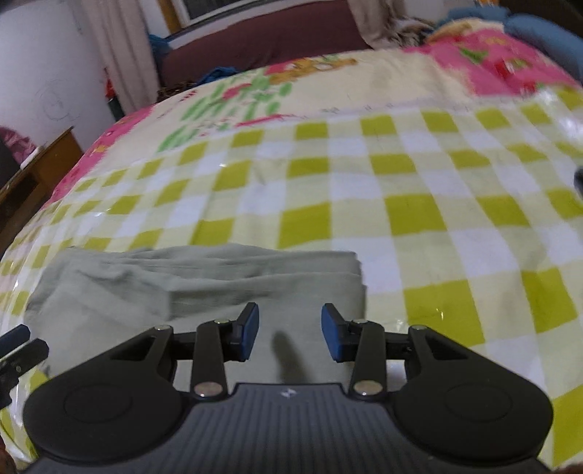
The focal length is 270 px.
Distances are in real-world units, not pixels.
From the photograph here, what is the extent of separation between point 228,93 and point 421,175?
711 mm

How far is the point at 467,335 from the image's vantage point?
0.147m

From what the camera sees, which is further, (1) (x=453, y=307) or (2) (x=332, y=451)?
(1) (x=453, y=307)

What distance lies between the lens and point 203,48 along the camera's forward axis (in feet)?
5.209

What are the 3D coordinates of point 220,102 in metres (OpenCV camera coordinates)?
(-0.192, -0.408, 0.684)

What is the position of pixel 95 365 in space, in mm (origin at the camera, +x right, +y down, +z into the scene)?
(-51, 32, 54)

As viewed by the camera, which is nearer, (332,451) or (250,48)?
(332,451)

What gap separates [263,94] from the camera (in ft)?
1.950

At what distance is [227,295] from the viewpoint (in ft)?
0.641

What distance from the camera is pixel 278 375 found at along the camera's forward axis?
0.146 metres

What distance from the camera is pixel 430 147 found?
0.321 m

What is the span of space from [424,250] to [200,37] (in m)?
2.298

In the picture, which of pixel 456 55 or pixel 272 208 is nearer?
pixel 272 208

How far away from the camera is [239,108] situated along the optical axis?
55.9cm

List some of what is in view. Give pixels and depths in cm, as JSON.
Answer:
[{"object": "pants", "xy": [204, 288], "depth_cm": 19.8}, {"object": "bed", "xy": [419, 190], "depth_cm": 26.4}]

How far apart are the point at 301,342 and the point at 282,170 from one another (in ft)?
0.811

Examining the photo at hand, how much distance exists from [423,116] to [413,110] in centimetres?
2.4

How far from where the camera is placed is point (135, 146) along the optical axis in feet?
2.051
